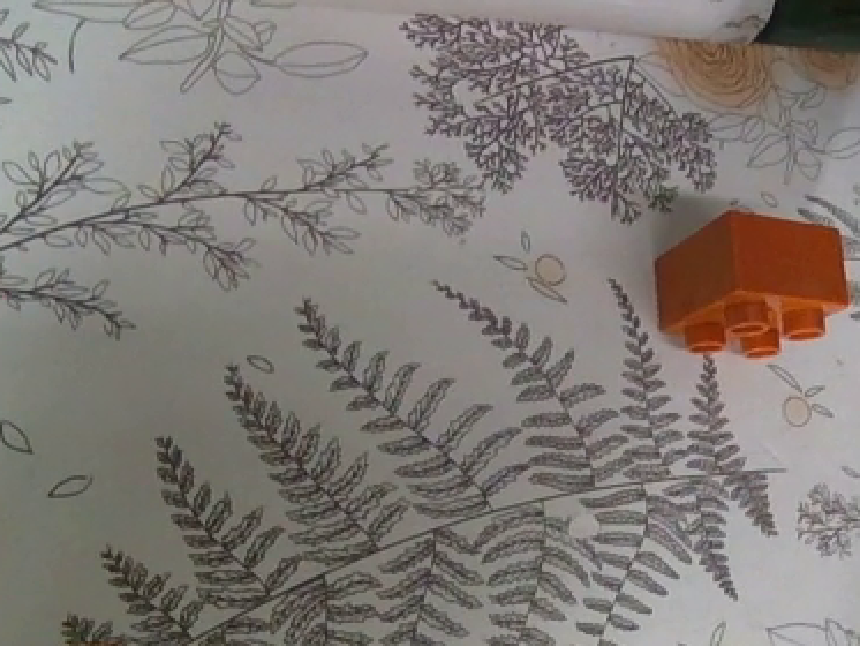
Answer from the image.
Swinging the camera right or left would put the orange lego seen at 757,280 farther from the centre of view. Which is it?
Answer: left
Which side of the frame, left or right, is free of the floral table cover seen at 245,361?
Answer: right
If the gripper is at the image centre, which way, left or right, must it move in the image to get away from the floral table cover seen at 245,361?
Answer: right
